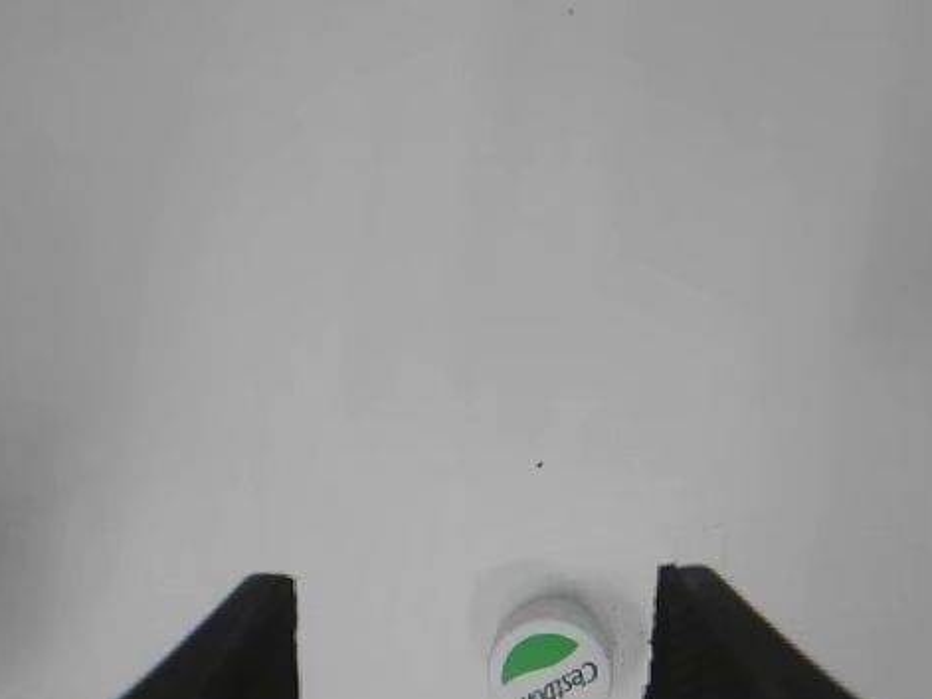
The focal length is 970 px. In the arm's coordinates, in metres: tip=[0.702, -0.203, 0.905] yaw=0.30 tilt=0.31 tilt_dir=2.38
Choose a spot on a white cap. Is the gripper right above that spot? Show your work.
White cap: at (549, 662)
Going straight down, the gripper lands at: (543, 462)
Gap right in the picture ≈ 0.004 m
Gap up in the picture ≈ -0.046 m
Picture right, in the arm's axes = (cos(yaw), sin(yaw)) = (cos(0.30), sin(0.30)) = (0.955, 0.296)
Picture up, in the arm's axes = (-sin(yaw), cos(yaw)) = (-0.296, 0.955)
Move = gap right * picture right + gap up * picture up = 0.004 * (0.955, 0.296) + (-0.046) * (-0.296, 0.955) = (0.017, -0.043) m
Goal = tip + move = (0.702, -0.203) + (0.017, -0.043) = (0.719, -0.246) m
Distance to move = sqrt(0.017^2 + (-0.043)^2) = 0.046 m
Lined up (within 0.02 m)? 0.046 >= 0.02, so no
